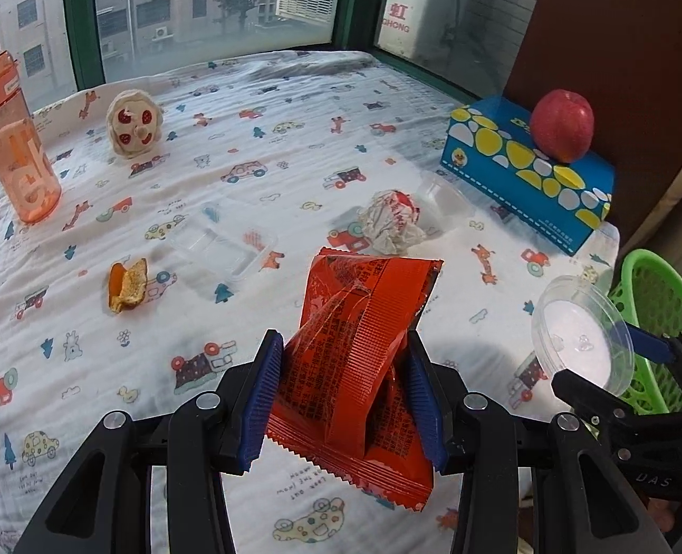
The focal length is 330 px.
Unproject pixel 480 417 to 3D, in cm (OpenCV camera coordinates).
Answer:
(3.5, 3.6, 7.2)

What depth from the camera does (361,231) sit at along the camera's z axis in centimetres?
31.5

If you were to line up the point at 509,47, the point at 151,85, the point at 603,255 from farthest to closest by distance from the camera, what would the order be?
the point at 509,47, the point at 151,85, the point at 603,255

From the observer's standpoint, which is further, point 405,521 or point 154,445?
point 405,521

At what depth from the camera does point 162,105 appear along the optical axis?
1.429 ft

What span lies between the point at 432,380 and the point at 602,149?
0.48 meters

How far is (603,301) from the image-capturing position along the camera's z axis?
0.612ft

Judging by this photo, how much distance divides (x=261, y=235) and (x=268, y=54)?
0.52m

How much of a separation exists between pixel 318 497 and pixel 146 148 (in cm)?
43.1

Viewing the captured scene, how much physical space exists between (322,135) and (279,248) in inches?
8.27

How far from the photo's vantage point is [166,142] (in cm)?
37.2

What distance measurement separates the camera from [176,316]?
23.7 centimetres

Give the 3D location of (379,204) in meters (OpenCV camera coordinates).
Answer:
(0.034, -0.063, 0.279)

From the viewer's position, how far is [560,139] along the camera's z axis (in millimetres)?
269

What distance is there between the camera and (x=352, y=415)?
9.8cm

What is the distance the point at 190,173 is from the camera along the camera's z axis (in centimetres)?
33.7

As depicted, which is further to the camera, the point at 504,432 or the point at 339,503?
the point at 339,503

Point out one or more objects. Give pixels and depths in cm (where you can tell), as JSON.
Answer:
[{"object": "lid", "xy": [579, 333], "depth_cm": 18.0}, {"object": "small plush toy", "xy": [135, 125], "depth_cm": 30.8}, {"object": "orange water bottle", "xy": [15, 148]}, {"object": "basket", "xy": [658, 296]}, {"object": "clear tray", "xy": [220, 243]}, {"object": "orange peel", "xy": [130, 286], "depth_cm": 23.0}]
